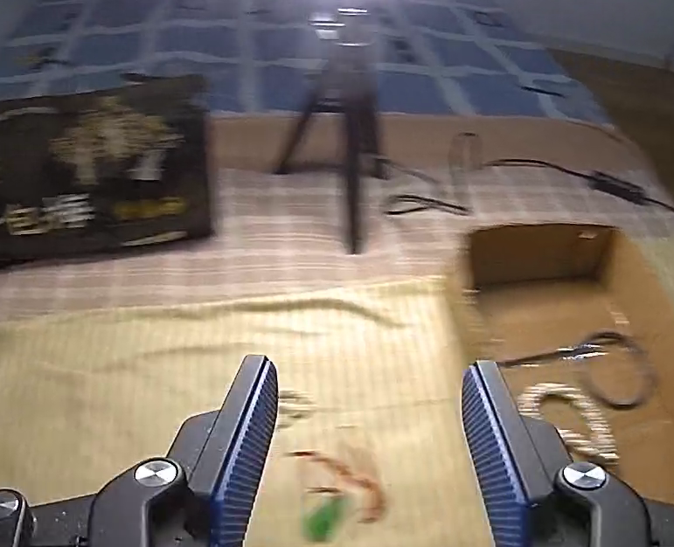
depth reading for the spot at x=576, y=124	677 millimetres.
the spot at x=288, y=274 depth	438 millimetres.
dist the spot at x=619, y=112 to the spot at x=660, y=470	1483 millimetres.
depth of the spot at x=418, y=412	361 millimetres.
farther target (the spot at x=136, y=500, the spot at x=392, y=81)	The spot at x=392, y=81.
far object the spot at x=619, y=112 vs the spot at x=660, y=470	The spot at x=619, y=112.
straight-line distance the spot at x=288, y=274 to the spot at x=392, y=81	410 millimetres.
